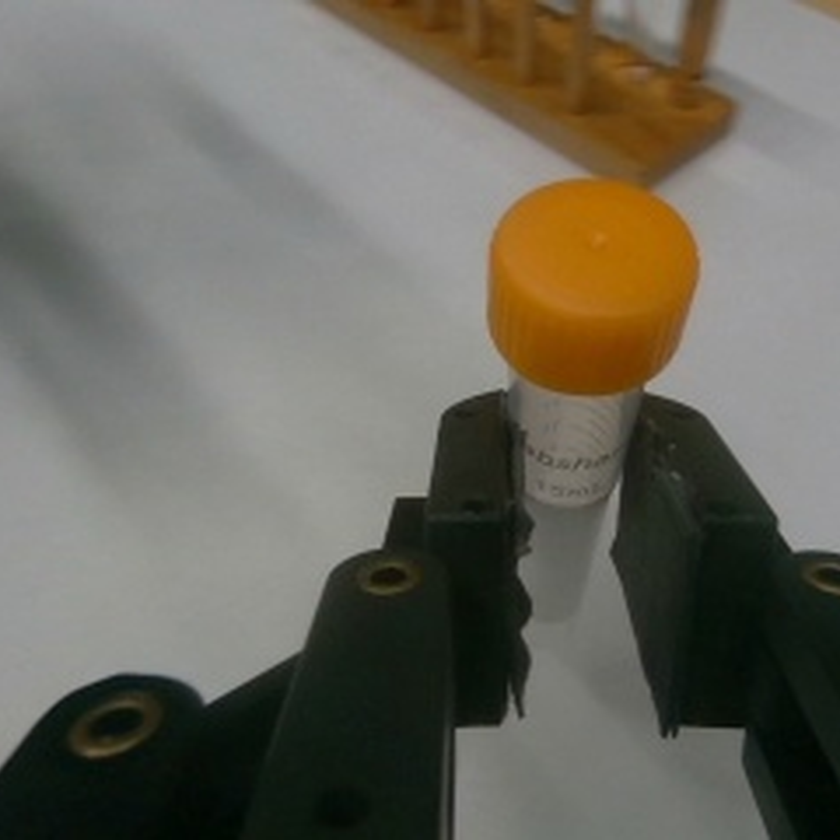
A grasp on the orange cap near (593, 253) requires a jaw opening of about 1.7 centimetres.
